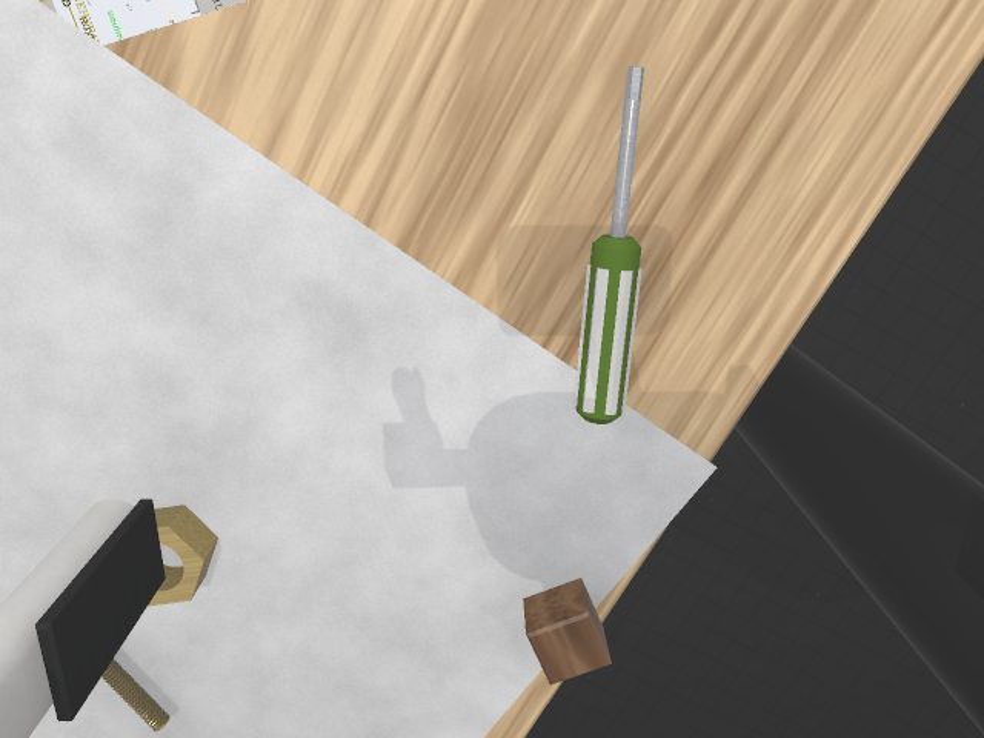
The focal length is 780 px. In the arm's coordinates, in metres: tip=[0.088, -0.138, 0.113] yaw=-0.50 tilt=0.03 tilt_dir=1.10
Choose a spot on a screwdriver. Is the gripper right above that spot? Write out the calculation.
Screwdriver: at (612, 289)
Going straight down, the gripper lands at: (512, 270)
Offset right in the image ≈ 0.033 m
Offset up in the image ≈ -0.004 m
Image right, in the arm's axes = (cos(yaw), sin(yaw)) = (cos(-0.50), sin(-0.50)) = (0.878, -0.479)
Image up, in the arm's axes = (-sin(yaw), cos(yaw)) = (0.479, 0.878)
Move = offset right * image right + offset up * image up = 0.033 * (0.878, -0.479) + (-0.004) * (0.479, 0.878) = (0.027, -0.019) m
Goal = tip + move = (0.088, -0.138) + (0.027, -0.019) = (0.115, -0.157) m
Distance to move = sqrt(0.027^2 + (-0.019)^2) = 0.033 m
Lined up (within 0.02 m)? 0.033 >= 0.02, so no
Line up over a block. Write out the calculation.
Block: at (566, 631)
Going straight down, the gripper lands at: (512, 270)
Offset right in the image ≈ 0.020 m
Offset up in the image ≈ -0.132 m
Image right, in the arm's axes = (cos(yaw), sin(yaw)) = (cos(-0.50), sin(-0.50)) = (0.878, -0.479)
Image up, in the arm's axes = (-sin(yaw), cos(yaw)) = (0.479, 0.878)
Move = offset right * image right + offset up * image up = 0.020 * (0.878, -0.479) + (-0.132) * (0.479, 0.878) = (-0.046, -0.125) m
Goal = tip + move = (0.088, -0.138) + (-0.046, -0.125) = (0.042, -0.263) m
Distance to move = sqrt((-0.046)^2 + (-0.125)^2) = 0.133 m
Lined up already (within 0.02 m)? 0.133 >= 0.02, so no
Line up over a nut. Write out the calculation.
Nut: at (189, 546)
Going straight down, the gripper lands at: (512, 270)
Offset right in the image ≈ -0.119 m
Offset up in the image ≈ -0.099 m
Image right, in the arm's axes = (cos(yaw), sin(yaw)) = (cos(-0.50), sin(-0.50)) = (0.878, -0.479)
Image up, in the arm's axes = (-sin(yaw), cos(yaw)) = (0.479, 0.878)
Move = offset right * image right + offset up * image up = -0.119 * (0.878, -0.479) + (-0.099) * (0.479, 0.878) = (-0.152, -0.030) m
Goal = tip + move = (0.088, -0.138) + (-0.152, -0.030) = (-0.064, -0.168) m
Distance to move = sqrt((-0.152)^2 + (-0.030)^2) = 0.155 m
Lined up already (within 0.02 m)? 0.155 >= 0.02, so no
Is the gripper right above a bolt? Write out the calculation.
Bolt: at (136, 697)
Going straight down, the gripper lands at: (512, 270)
Offset right in the image ≈ -0.152 m
Offset up in the image ≈ -0.171 m
Image right, in the arm's axes = (cos(yaw), sin(yaw)) = (cos(-0.50), sin(-0.50)) = (0.878, -0.479)
Image up, in the arm's axes = (-sin(yaw), cos(yaw)) = (0.479, 0.878)
Move = offset right * image right + offset up * image up = -0.152 * (0.878, -0.479) + (-0.171) * (0.479, 0.878) = (-0.215, -0.077) m
Goal = tip + move = (0.088, -0.138) + (-0.215, -0.077) = (-0.127, -0.215) m
Distance to move = sqrt((-0.215)^2 + (-0.077)^2) = 0.228 m
Lined up (within 0.02 m)? 0.228 >= 0.02, so no
